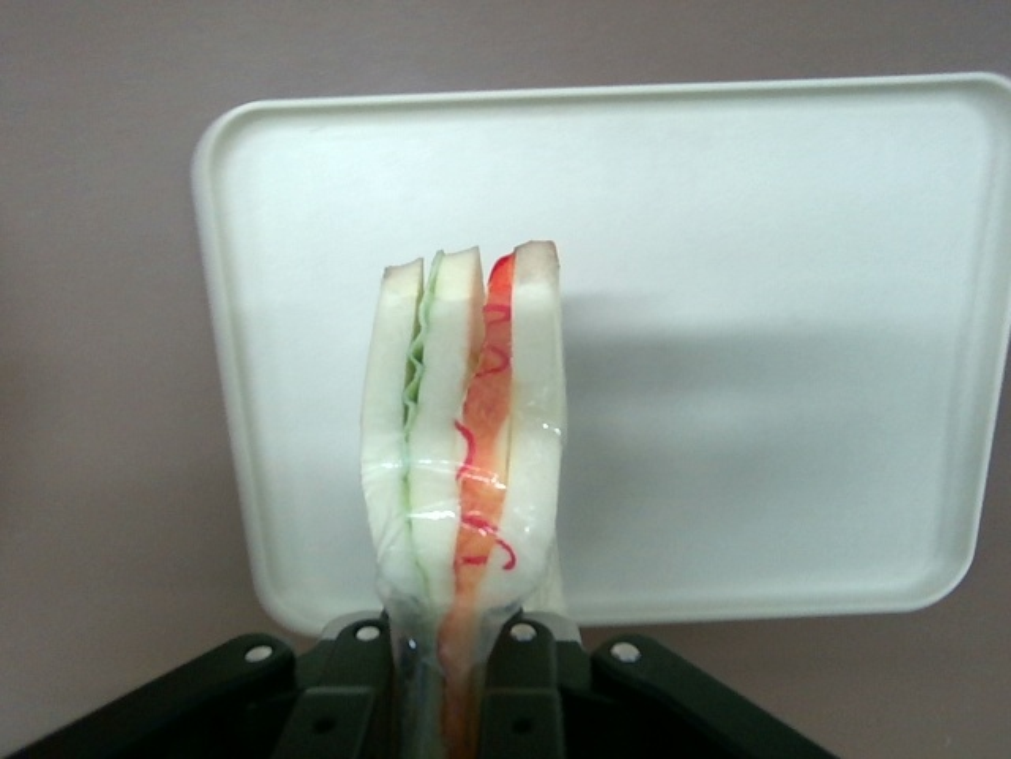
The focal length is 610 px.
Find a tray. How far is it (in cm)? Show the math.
Pixel: (759, 317)
Edges: (599, 89), (619, 622)
Span in the image = √((619 − 599)² + (622 − 89)²) = 533 px
True span ≈ 27.1 cm
Depth = focal length × true span / span in the image = 610 × 27.1 / 533 = 31.0 cm
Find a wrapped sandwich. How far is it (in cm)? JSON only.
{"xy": [463, 459], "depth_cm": 13.1}
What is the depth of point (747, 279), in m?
0.294
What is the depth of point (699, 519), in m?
0.323
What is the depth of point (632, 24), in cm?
27.0
